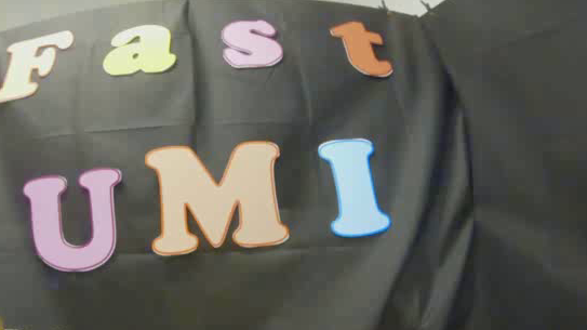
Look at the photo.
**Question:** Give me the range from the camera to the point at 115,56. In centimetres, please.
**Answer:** 98.1 centimetres

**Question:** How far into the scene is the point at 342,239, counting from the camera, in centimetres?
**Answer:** 89.8 centimetres

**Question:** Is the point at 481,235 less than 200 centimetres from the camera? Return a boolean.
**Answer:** true

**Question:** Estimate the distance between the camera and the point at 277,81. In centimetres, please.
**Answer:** 104.3 centimetres

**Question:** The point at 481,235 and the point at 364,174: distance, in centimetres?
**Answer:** 40.3 centimetres

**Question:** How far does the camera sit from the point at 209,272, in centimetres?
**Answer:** 81.9 centimetres

